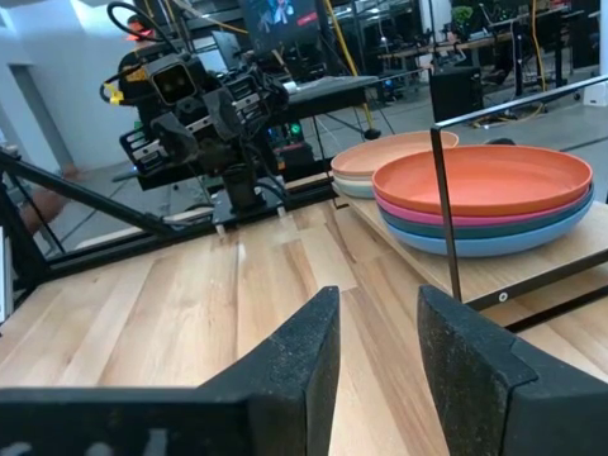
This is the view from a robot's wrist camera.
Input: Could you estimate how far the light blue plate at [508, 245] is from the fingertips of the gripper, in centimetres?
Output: 24.6 cm
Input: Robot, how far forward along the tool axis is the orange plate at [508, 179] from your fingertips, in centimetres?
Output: 33.2 cm
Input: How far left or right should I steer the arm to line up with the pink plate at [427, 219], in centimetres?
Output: right: 5.4 cm
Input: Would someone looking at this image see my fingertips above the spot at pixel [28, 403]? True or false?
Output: true
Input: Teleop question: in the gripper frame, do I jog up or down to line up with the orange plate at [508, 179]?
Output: down
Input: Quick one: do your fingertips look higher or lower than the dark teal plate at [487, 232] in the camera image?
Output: lower
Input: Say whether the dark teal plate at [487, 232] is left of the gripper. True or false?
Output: false
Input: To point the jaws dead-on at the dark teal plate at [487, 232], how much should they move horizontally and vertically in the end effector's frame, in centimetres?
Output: right: 9.8 cm, then down: 6.0 cm
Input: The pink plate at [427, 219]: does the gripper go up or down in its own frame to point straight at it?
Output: down
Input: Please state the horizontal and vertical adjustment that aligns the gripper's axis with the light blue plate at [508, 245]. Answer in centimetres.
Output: right: 11.7 cm, then down: 7.0 cm
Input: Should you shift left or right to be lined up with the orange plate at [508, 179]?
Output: right
